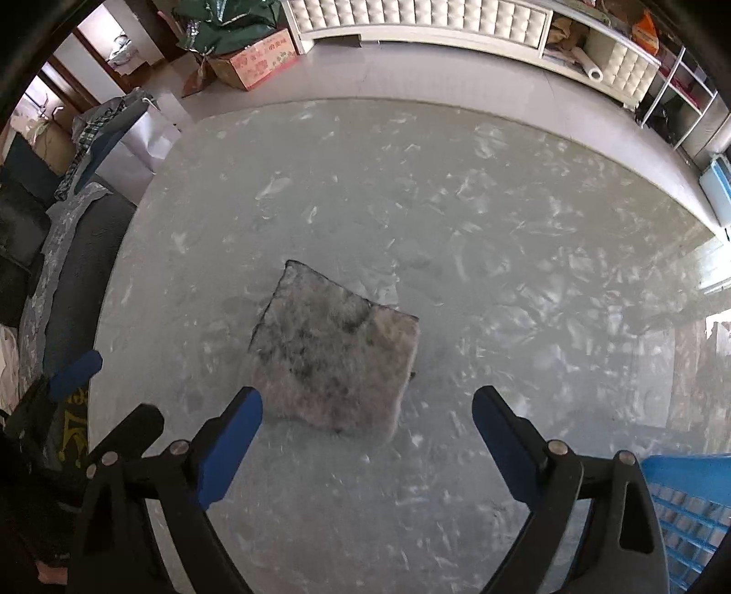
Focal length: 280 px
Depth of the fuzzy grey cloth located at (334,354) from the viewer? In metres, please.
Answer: 0.147m
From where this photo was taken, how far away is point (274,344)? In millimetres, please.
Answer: 153mm
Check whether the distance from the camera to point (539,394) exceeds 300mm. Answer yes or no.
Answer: no
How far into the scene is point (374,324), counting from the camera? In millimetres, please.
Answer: 147mm
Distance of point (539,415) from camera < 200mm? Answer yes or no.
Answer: yes
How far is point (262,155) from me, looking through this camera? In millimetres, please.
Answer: 198mm
